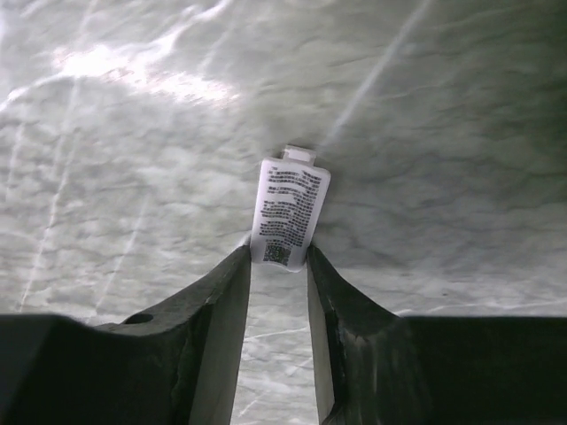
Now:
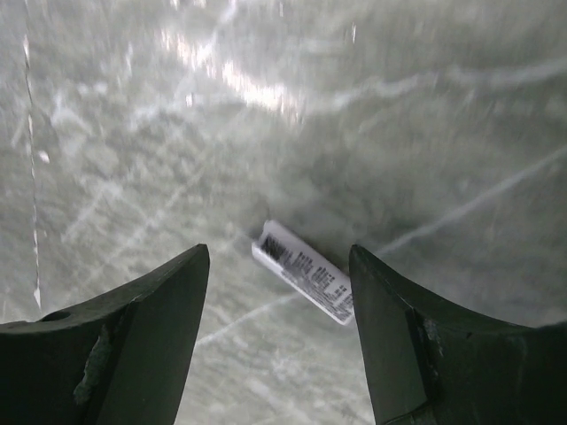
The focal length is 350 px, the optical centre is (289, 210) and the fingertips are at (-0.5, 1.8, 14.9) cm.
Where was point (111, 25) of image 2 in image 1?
out of view
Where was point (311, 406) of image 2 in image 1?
[285, 375]
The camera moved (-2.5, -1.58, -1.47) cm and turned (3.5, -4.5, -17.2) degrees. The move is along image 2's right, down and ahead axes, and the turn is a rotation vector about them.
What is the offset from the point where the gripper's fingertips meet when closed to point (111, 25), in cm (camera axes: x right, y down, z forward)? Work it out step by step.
Same point in image 1: out of view, so can't triangulate
Depth ≈ 13.8 cm
Right of the camera = (x - centre x) × depth / focal length = (111 - 289) × 13.8 / 350 = -7.0 cm
Down from the camera = (y - centre y) × depth / focal length = (25 - 210) × 13.8 / 350 = -7.3 cm
From the fingertips = (right, down, depth) - fingertips = (-7.0, -7.3, 13.8) - (-0.5, 1.8, 14.9) = (-6.5, -9.1, -1.1) cm
Would closing now pinch that exact spot? no
